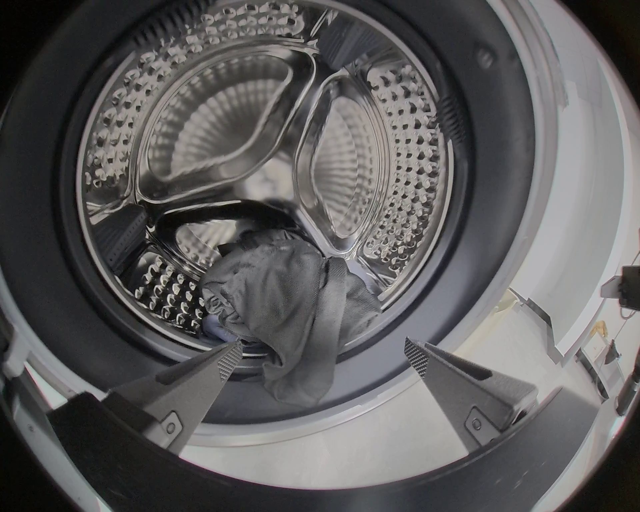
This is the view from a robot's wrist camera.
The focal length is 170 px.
Q: distance camera point [269, 146]
Report lengths in m. Round it. Digits only.
A: 0.23
Q: Tell me how far into the scene point [261, 278] sits, measured from the camera. Report lengths in m. Round it. Digits only.
A: 0.17
Q: the depth at point [250, 140] in m? Round it. Digits only.
A: 0.22
Q: I need to know: is point [163, 247] nearer the camera than point [462, 235] is? True or false?
A: false
Q: Report the depth value at point [372, 382]. Report lengths in m. Round it. Digits only.
A: 0.14
